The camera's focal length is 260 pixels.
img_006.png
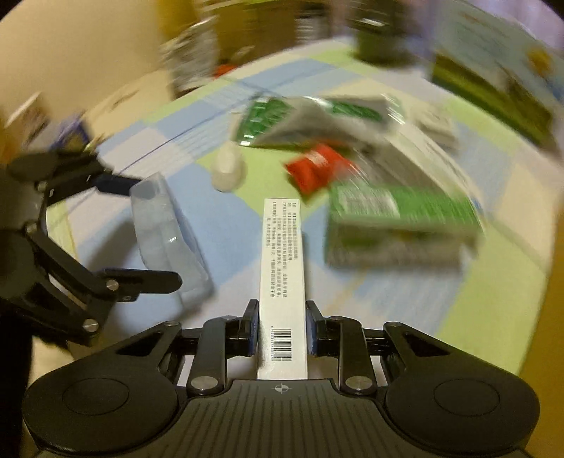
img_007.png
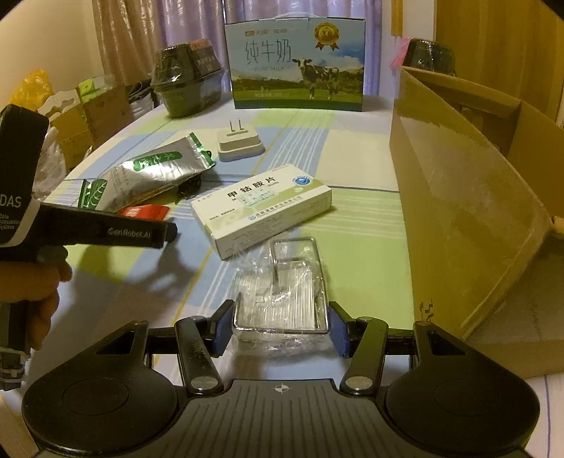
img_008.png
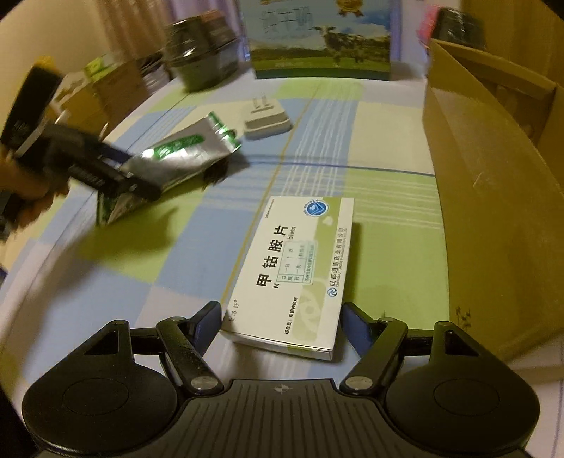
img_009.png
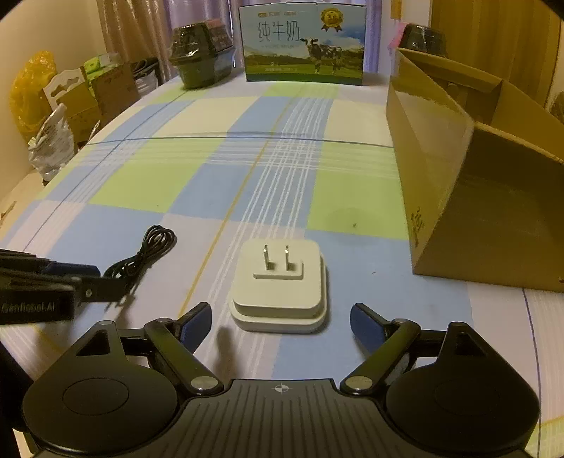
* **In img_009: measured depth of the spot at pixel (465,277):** 177 mm
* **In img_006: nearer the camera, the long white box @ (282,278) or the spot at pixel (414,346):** The spot at pixel (414,346)
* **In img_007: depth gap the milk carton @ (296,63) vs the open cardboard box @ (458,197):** 312 mm
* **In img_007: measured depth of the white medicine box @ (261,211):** 223 mm
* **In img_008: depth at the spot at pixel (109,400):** 43 mm
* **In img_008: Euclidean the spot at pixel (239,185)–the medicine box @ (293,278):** 158 mm
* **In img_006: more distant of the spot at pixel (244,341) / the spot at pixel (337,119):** The spot at pixel (337,119)
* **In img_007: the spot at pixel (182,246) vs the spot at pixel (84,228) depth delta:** 97 mm
